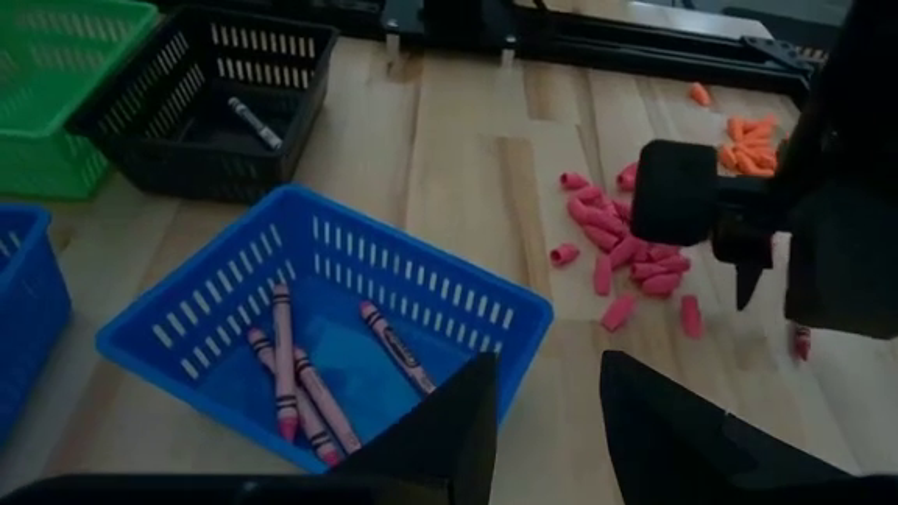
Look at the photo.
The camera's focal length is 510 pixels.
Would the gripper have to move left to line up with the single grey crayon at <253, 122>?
Yes.
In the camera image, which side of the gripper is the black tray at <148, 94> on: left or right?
Left.
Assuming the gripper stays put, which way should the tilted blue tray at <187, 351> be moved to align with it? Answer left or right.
Right.
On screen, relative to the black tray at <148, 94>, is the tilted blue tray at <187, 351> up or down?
Down.
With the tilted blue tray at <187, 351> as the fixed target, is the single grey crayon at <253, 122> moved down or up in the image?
Down.
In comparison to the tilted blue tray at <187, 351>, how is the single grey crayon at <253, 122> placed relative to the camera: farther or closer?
Farther.
